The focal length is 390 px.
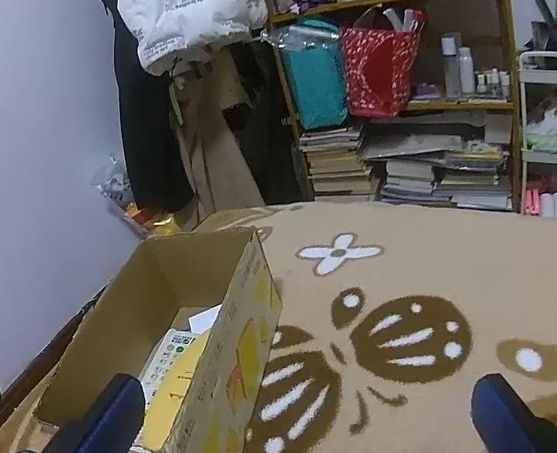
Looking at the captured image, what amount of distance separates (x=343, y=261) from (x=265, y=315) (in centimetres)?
14.3

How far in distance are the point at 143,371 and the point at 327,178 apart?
95.9cm

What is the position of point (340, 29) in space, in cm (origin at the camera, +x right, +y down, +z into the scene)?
(15.7, -53.5, 96.2)

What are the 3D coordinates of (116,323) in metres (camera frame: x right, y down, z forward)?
(-0.165, 0.094, 0.365)

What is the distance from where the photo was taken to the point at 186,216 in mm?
1276

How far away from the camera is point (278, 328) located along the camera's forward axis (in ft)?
1.35

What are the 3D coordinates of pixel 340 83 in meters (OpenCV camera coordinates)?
(0.166, -0.401, 1.037)

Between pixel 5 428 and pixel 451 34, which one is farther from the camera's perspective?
pixel 451 34

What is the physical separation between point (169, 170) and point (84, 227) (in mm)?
359

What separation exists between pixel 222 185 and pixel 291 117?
314 millimetres

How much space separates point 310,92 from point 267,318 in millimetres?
845

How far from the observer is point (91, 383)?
0.32m

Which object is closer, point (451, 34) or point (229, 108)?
point (451, 34)

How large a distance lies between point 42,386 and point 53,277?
79.0 cm

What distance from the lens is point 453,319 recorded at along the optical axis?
355 millimetres

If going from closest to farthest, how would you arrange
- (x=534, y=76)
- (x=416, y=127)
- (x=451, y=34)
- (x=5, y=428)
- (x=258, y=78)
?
(x=5, y=428), (x=534, y=76), (x=451, y=34), (x=416, y=127), (x=258, y=78)

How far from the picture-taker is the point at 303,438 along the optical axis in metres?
0.29

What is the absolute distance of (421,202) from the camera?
1.18m

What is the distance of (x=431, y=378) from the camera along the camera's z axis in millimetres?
307

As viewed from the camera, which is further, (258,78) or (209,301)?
(258,78)

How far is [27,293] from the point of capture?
40.80 inches

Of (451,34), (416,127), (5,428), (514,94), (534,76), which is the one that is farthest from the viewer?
(416,127)

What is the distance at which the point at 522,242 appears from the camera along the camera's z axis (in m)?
0.43
